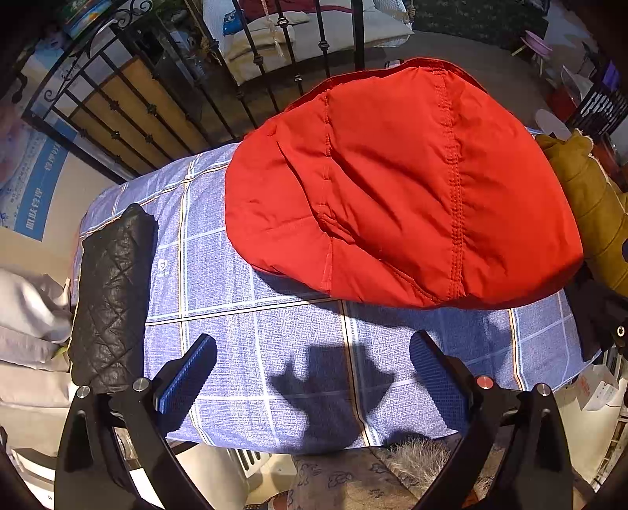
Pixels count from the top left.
<question>whether the folded black quilted jacket at column 110, row 294 is farther from the viewer than the large red jacket at column 400, row 188
a) No
b) Yes</question>
<answer>b)</answer>
<question>Give the range difference of the blue checked cloth at column 274, row 345 relative to the point at column 252, row 241.
a) 8.7 cm
b) 38.7 cm
c) 18.4 cm</question>
<answer>a)</answer>
<question>Which has more distance from the camera: the point at column 153, row 290 or the point at column 456, row 254?
a) the point at column 456, row 254
b) the point at column 153, row 290</question>
<answer>b)</answer>
<question>Verify: the point at column 429, row 277 has smaller depth from the camera than the point at column 484, row 355.
a) No
b) Yes</question>
<answer>b)</answer>
<question>Measure how far the folded black quilted jacket at column 110, row 294 and the large red jacket at column 400, row 188 are from each other.
a) 13.6 cm
b) 52.8 cm
c) 104.2 cm
d) 26.8 cm</question>
<answer>b)</answer>
<question>Which object, the point at column 241, row 152 or the point at column 348, row 214, has more distance to the camera?
a) the point at column 348, row 214
b) the point at column 241, row 152</question>
<answer>b)</answer>
<question>Distance, the blue checked cloth at column 274, row 345 to the point at column 252, row 241?
a) 4.7 cm
b) 18.6 cm
c) 9.3 cm
d) 2.3 cm</question>
<answer>b)</answer>
